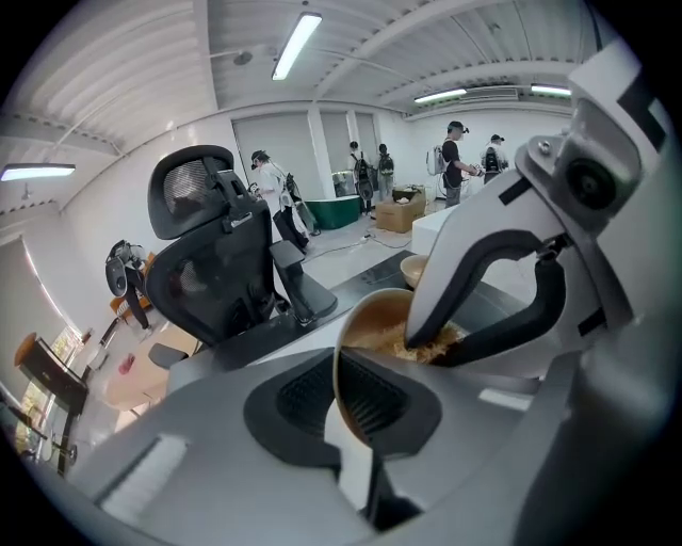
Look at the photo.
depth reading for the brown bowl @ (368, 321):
12.8 cm
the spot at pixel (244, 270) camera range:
50.9 cm
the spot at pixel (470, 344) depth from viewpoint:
6.4 cm
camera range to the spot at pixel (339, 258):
210.9 cm
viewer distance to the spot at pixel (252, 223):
49.1 cm
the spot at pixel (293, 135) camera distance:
261.0 cm
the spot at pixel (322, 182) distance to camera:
326.0 cm
